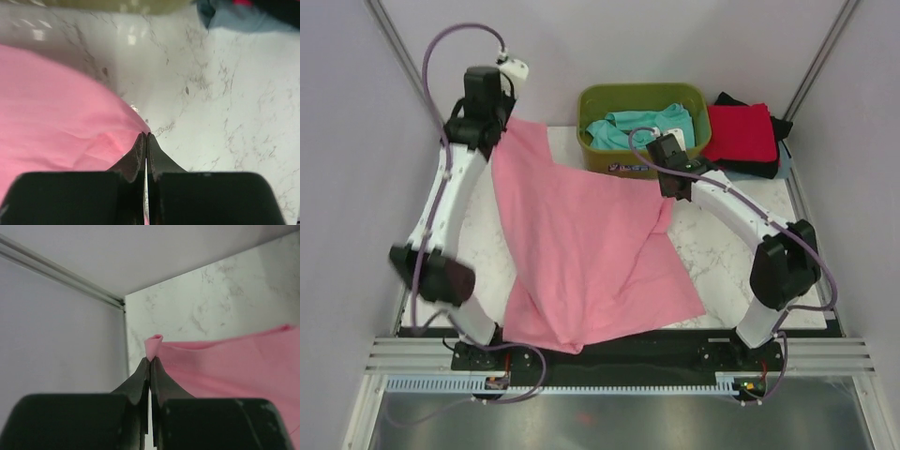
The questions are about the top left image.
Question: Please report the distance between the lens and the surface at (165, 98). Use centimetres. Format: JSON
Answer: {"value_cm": 28.6}

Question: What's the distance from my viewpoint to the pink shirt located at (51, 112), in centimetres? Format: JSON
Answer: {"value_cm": 23.1}

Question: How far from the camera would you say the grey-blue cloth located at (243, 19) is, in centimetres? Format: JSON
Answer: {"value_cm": 25.7}

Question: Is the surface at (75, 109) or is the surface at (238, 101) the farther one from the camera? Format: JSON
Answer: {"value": "surface at (238, 101)"}

